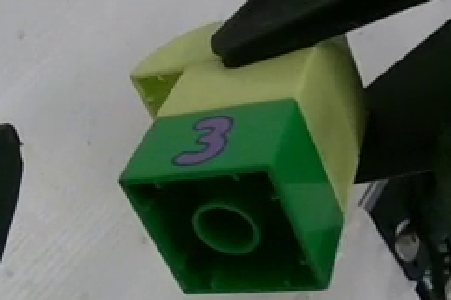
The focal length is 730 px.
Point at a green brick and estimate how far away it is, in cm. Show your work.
Position in the image: (239, 217)
Endpoints: (139, 215), (331, 190)
Size in pixels = sqrt((331 - 139)^2 + (215 - 190)^2) = 194 px
Actual size: about 3.7 cm
Depth = focal length * actual size / size in pixels = 730 * 3.7 / 194 = 13.9 cm
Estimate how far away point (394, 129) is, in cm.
17.1
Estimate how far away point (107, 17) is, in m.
0.385
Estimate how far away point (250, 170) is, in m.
0.124
